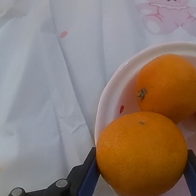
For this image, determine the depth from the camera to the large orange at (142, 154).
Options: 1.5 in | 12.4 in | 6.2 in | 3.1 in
3.1 in
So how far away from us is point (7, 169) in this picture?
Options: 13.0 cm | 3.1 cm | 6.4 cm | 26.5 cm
13.0 cm
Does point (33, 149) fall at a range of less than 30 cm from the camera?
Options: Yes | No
Yes
